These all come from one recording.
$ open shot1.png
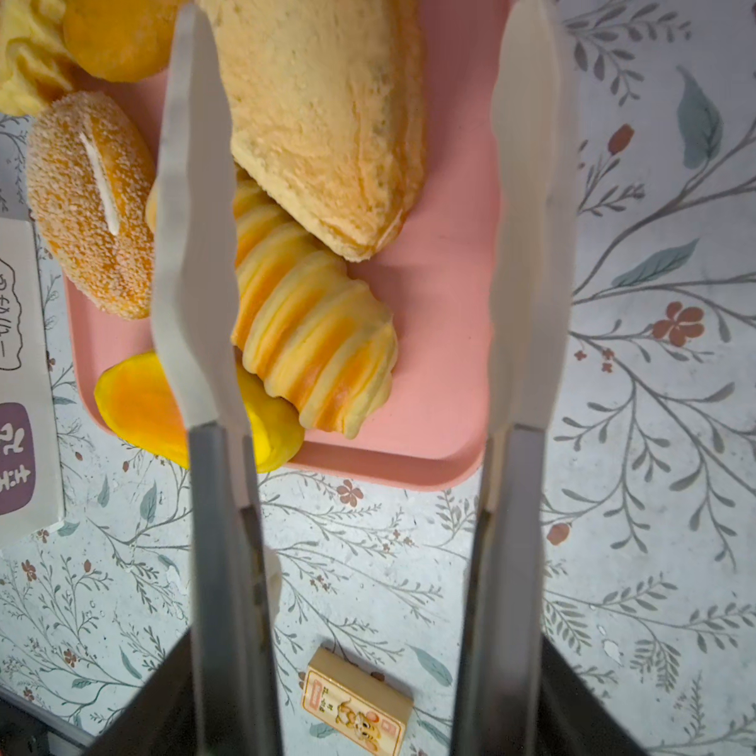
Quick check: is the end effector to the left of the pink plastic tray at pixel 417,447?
Yes.

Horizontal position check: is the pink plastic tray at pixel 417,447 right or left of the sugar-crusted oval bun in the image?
Right.

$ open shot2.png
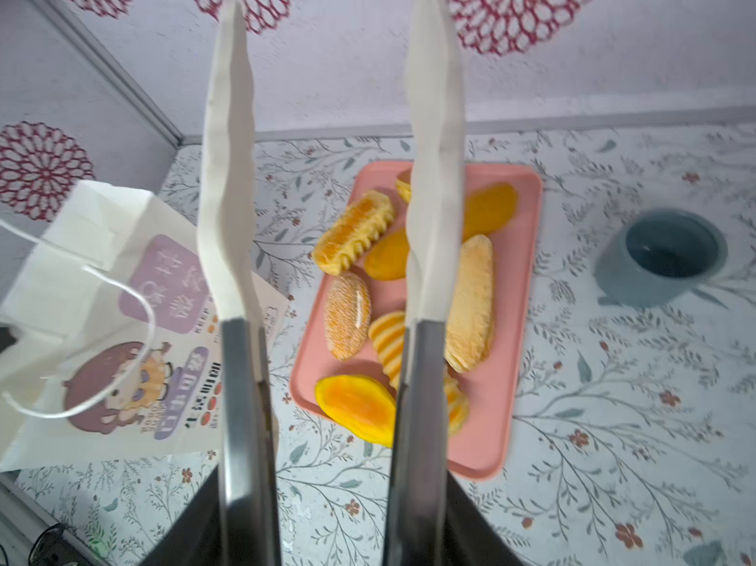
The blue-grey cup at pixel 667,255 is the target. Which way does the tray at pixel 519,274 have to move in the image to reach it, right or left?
Right.

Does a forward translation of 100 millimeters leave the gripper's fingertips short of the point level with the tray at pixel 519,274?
Yes.

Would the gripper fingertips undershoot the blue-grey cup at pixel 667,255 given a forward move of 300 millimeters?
No.

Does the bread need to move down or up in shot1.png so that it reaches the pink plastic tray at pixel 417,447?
Down.

